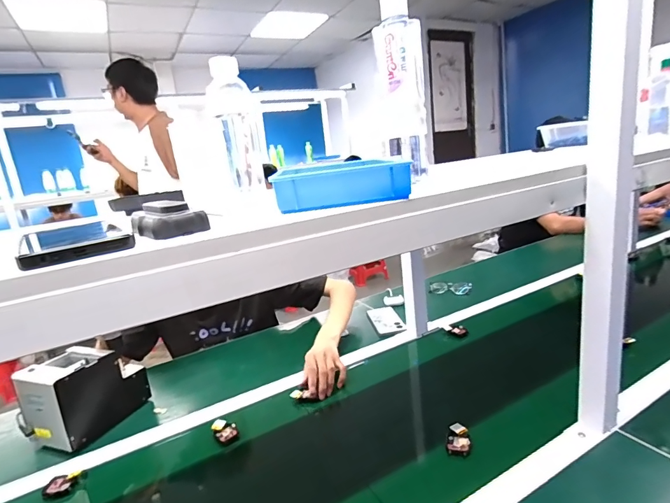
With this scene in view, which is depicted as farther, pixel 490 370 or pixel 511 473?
pixel 490 370

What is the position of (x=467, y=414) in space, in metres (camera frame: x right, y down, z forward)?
(0.343, 0.421, 1.009)

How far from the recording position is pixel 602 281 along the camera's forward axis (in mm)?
570

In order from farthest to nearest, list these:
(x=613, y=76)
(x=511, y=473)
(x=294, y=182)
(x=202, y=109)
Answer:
(x=202, y=109) → (x=511, y=473) → (x=613, y=76) → (x=294, y=182)

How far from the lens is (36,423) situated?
717mm

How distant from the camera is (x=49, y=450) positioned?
73.4 cm

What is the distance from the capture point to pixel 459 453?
23.99 inches

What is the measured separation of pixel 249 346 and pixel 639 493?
88.9 centimetres

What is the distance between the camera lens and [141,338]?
3.639 feet

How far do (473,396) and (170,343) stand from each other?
85.6cm

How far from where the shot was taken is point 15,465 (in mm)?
732

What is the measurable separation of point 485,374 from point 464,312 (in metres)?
0.16

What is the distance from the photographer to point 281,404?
2.615 ft

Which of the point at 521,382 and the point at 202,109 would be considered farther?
the point at 202,109

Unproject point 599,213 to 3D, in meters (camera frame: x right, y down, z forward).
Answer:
(0.368, -0.052, 0.544)

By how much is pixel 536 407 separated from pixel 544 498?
0.500ft

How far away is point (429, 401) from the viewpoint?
1041mm

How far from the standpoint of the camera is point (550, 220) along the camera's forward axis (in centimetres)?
195.1

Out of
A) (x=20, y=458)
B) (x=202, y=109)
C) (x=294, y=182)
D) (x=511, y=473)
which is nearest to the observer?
(x=294, y=182)

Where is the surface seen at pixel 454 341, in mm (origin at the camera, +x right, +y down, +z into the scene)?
(309, 233, 1009)

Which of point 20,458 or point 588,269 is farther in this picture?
point 20,458

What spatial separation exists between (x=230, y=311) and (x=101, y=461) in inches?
19.82

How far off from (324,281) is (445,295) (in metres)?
0.44
